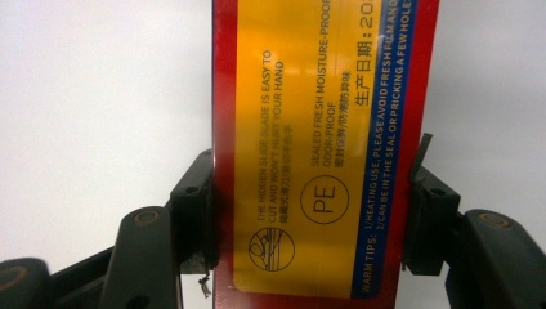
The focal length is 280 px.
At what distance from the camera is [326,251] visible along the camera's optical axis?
82 millimetres

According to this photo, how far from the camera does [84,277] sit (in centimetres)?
6.3

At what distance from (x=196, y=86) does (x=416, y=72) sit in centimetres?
12.5

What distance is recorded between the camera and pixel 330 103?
0.243ft

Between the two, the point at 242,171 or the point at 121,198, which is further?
the point at 121,198

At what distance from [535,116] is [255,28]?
13.5cm

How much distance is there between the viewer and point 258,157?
7.8cm

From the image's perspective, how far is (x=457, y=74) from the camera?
131 millimetres

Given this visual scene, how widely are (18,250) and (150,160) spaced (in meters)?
0.139

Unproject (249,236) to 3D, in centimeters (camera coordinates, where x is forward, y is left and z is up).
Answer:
(8.3, 0.7, -2.4)

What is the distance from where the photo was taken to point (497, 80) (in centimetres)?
12.8

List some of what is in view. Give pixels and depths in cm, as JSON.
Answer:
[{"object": "box", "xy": [316, 147], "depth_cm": 7.7}]

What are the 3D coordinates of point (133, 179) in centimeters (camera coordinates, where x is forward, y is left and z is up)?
(18.1, 9.0, -1.6)

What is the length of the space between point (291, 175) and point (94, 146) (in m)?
0.165

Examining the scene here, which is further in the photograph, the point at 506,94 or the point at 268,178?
the point at 506,94

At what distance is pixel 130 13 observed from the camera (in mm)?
171

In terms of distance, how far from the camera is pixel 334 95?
0.241ft

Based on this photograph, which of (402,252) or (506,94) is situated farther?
(506,94)
